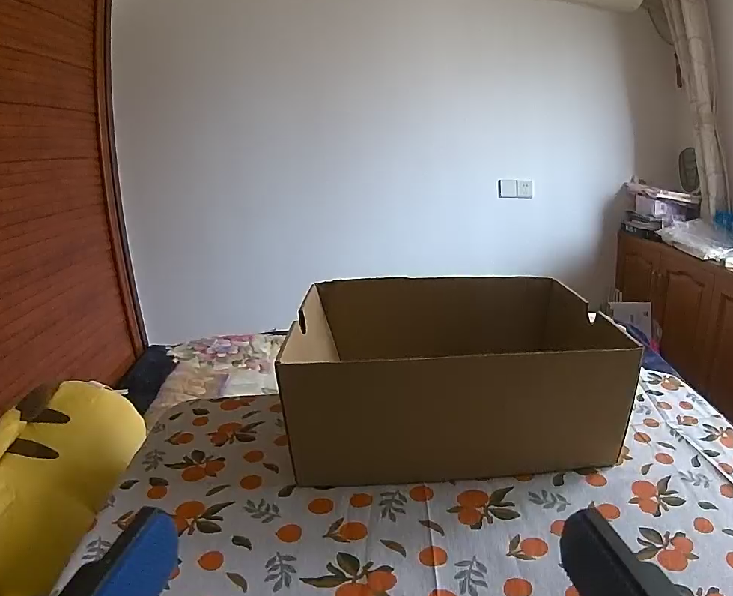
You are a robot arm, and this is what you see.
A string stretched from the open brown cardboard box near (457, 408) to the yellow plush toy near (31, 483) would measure 54.6 cm.
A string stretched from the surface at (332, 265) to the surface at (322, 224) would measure 20.3 cm.
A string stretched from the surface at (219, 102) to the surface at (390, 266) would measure 115.6 cm.
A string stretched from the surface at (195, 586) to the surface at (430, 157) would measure 205.5 cm.
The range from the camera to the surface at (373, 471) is 37.1 cm.
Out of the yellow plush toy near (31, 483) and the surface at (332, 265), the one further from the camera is the surface at (332, 265).
